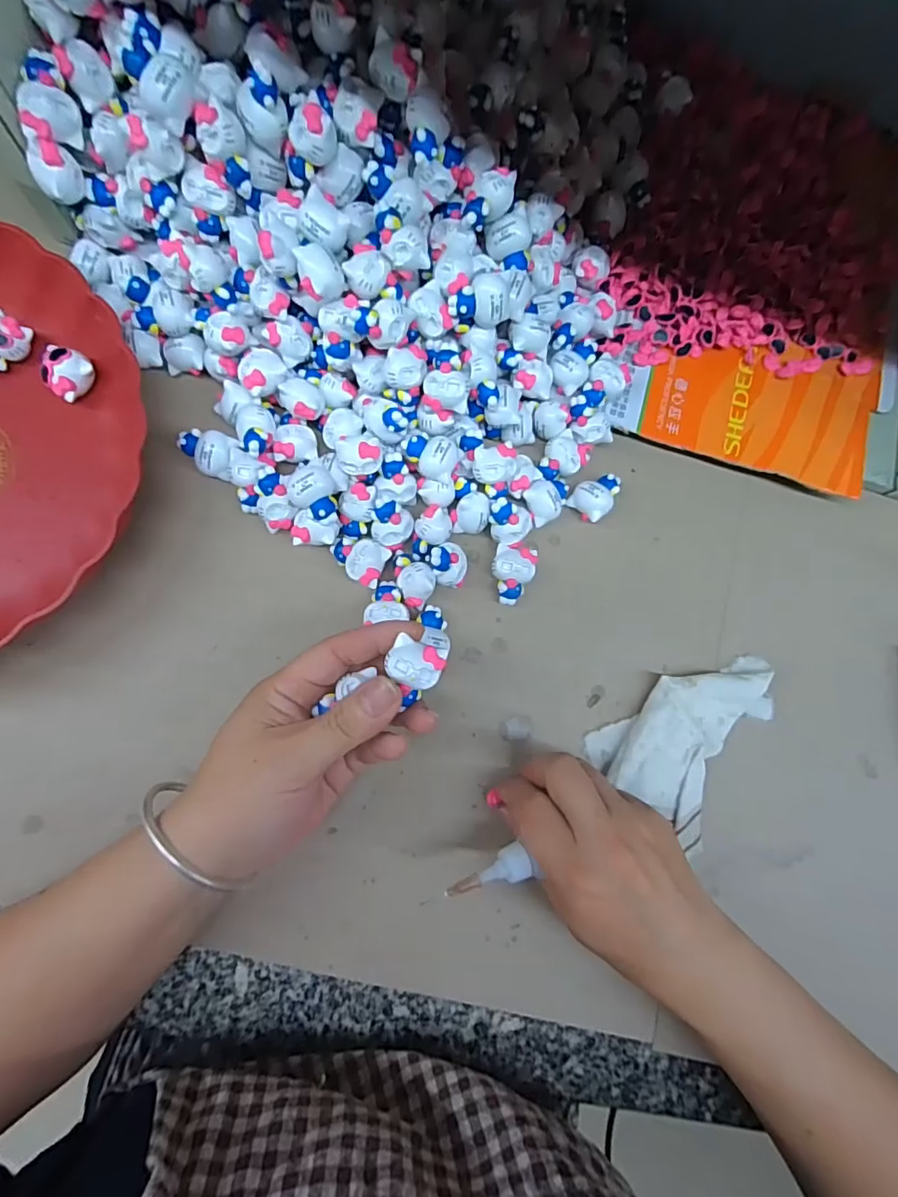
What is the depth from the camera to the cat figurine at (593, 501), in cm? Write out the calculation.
Edges: (618, 477), (583, 520)
Physical size across the line of sight ≈ 3.5 cm
Apparent size = √((618 − 583)² + (520 − 477)²) = 55 px
Focal length ≈ 530 px
Distance from the camera = focal length × physical size ÷ apparent size = 530 × 3.5 ÷ 55 = 33.7 cm
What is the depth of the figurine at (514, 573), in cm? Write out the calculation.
Edges: (514, 543), (514, 605)
Physical size across the line of sight ≈ 3.8 cm
Apparent size = 605 − 543 = 62 px
Distance from the camera = focal length × physical size ÷ apparent size = 530 × 3.8 ÷ 62 = 32.5 cm
